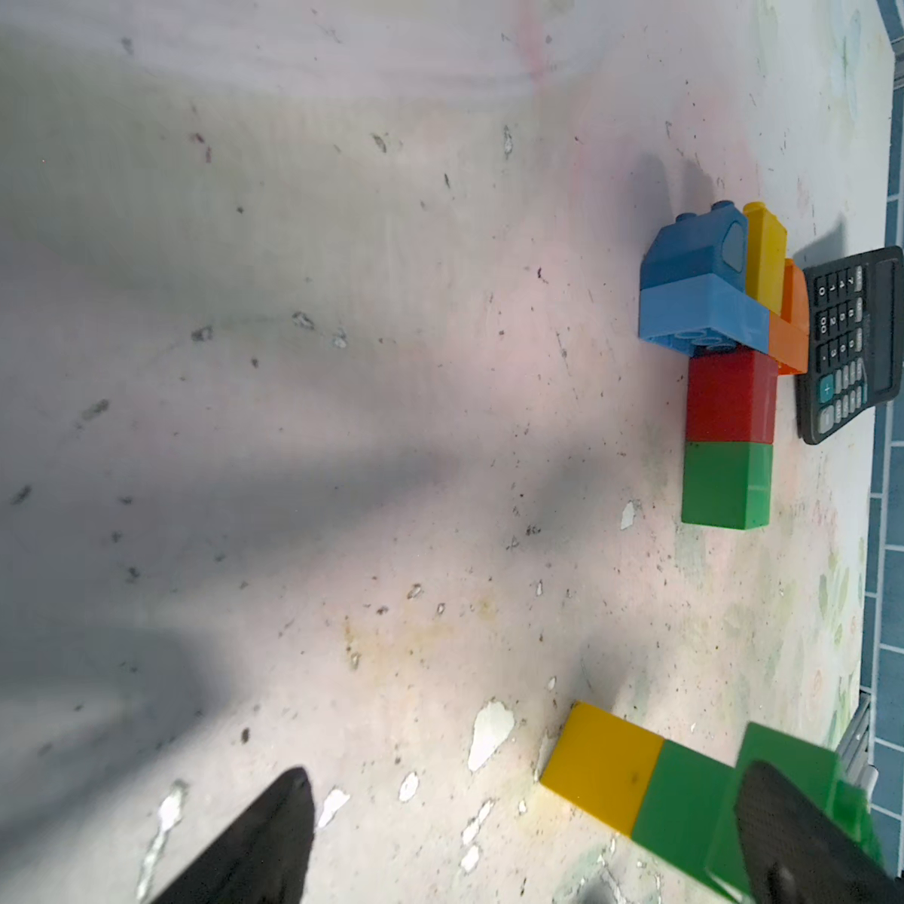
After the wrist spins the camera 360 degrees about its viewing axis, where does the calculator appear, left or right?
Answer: right
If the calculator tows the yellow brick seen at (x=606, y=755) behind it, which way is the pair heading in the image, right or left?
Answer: right
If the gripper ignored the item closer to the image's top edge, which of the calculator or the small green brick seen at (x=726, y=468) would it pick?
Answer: the small green brick
